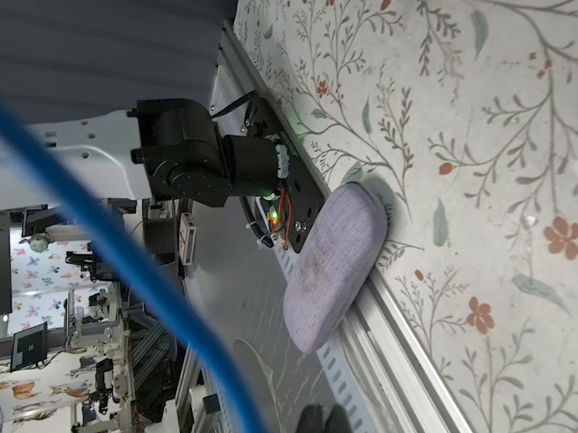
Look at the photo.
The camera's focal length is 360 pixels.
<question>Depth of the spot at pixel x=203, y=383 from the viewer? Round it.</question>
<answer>0.79 meters.</answer>
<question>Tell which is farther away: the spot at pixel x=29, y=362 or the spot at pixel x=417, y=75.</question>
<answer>The spot at pixel x=29, y=362.</answer>
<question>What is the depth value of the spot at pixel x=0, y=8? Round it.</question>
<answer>0.51 meters.</answer>
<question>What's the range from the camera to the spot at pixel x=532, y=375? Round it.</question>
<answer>0.18 meters.</answer>
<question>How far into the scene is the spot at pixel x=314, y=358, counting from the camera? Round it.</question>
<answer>0.37 meters.</answer>
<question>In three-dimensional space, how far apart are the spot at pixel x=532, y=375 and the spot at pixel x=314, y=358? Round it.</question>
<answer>0.23 meters.</answer>
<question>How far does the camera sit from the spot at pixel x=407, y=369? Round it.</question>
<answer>0.26 meters.</answer>
